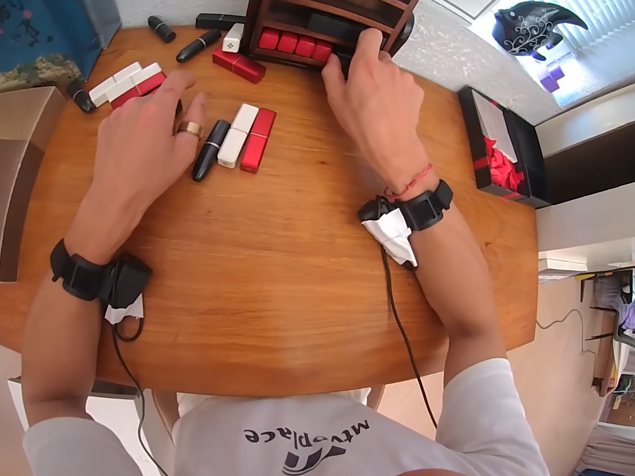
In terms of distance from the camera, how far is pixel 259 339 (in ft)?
0.906

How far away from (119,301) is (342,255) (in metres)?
0.242

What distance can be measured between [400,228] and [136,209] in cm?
25.8

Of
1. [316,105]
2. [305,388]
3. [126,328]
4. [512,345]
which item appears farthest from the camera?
[512,345]

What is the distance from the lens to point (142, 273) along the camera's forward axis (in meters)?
0.213

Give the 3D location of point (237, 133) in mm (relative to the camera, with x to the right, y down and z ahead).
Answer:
(-85, -113, 274)

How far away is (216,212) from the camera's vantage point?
279 mm

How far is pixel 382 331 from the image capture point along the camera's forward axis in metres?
0.324

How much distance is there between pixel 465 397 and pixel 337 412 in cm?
14.9

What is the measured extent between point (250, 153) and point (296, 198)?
0.073 meters

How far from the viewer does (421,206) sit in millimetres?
267

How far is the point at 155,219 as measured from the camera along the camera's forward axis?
0.257 metres

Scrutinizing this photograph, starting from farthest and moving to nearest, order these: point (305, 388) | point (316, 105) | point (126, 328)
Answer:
1. point (316, 105)
2. point (305, 388)
3. point (126, 328)

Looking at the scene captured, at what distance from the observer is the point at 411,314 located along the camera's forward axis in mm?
334

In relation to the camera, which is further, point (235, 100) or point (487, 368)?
point (235, 100)

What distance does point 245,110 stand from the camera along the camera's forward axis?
281 millimetres

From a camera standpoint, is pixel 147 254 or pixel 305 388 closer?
pixel 147 254

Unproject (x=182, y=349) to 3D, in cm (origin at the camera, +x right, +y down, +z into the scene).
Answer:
(-14.0, 11.6, 24.7)

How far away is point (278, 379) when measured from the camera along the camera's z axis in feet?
0.909

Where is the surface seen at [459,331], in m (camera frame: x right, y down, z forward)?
(0.172, 0.112, 0.289)

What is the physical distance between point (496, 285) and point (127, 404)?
72.5cm

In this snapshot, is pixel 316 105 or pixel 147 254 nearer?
pixel 147 254

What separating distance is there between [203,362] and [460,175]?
0.448 m
